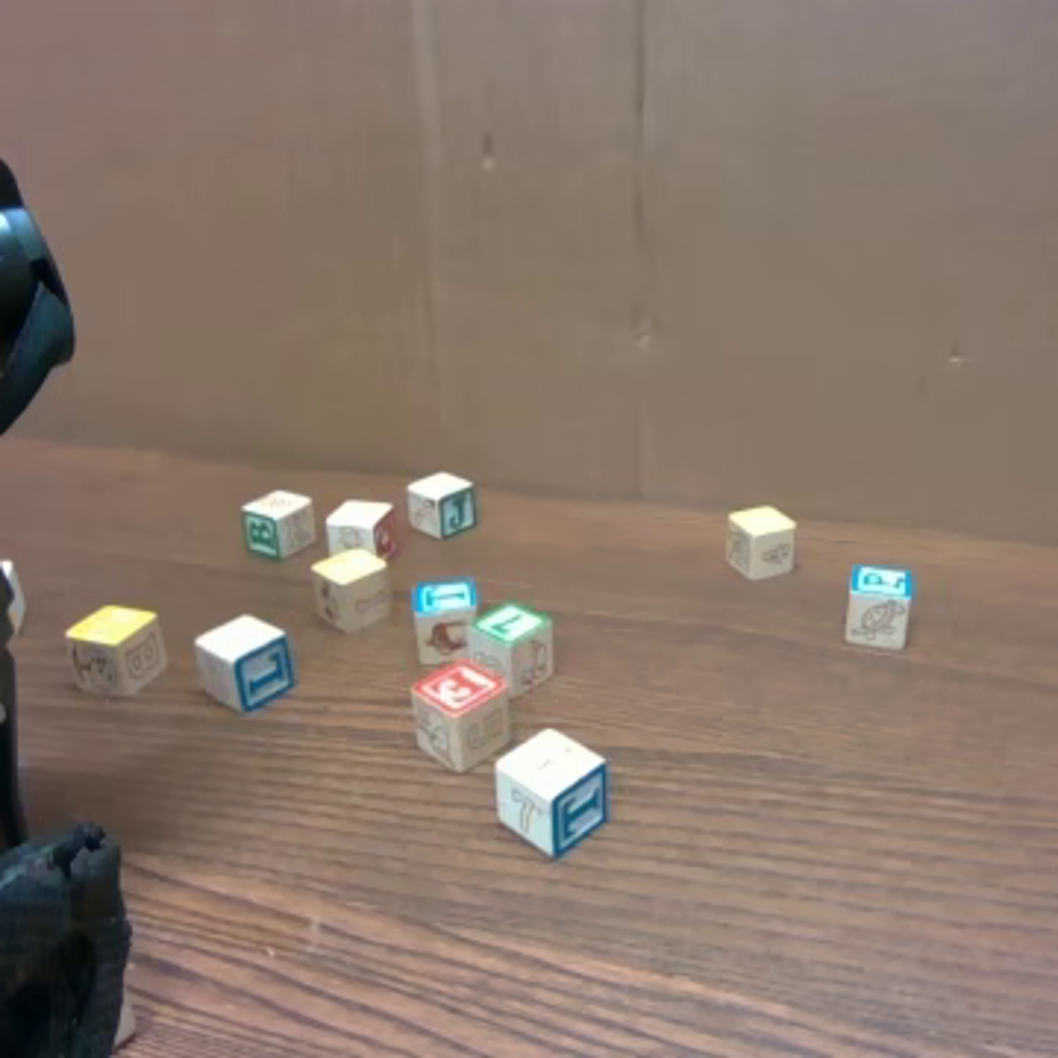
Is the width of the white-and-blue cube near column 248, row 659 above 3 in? Nope.
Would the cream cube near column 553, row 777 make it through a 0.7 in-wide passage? Nope.
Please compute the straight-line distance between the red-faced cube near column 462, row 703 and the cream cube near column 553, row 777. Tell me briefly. Just about 2.4 in.
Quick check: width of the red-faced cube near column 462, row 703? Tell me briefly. 1.5 in
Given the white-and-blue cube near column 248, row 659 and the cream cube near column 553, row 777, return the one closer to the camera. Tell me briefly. Closer: the cream cube
